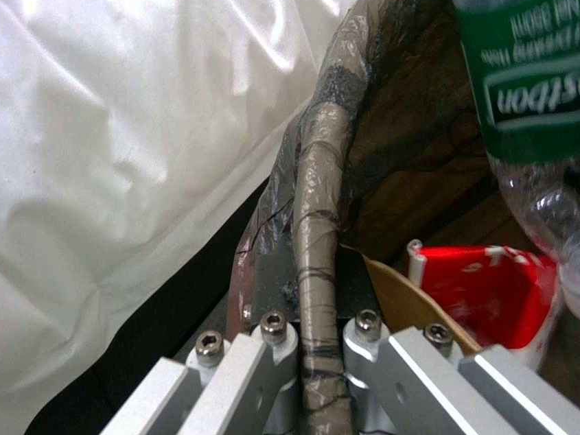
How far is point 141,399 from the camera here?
0.077 m

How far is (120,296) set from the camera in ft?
0.949

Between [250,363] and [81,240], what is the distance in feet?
0.679

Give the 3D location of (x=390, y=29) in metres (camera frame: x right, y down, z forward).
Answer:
(0.040, -0.057, 0.136)

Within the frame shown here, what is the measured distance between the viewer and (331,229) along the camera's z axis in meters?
0.111

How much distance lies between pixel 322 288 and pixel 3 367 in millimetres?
210

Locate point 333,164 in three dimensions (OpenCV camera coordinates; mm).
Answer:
(15, -14, 116)

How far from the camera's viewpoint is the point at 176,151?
0.281 meters

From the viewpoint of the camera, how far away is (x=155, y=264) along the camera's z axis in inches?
12.11

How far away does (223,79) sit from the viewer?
303mm

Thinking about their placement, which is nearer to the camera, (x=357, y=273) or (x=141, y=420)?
(x=141, y=420)

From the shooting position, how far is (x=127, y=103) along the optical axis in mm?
244

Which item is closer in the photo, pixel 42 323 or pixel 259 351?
pixel 259 351

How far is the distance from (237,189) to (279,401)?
0.921ft

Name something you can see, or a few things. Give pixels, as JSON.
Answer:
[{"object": "red-and-white wrapper", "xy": [491, 298]}]

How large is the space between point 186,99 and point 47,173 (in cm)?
11.3

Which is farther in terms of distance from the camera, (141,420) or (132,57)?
(132,57)

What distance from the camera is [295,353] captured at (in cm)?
9.8
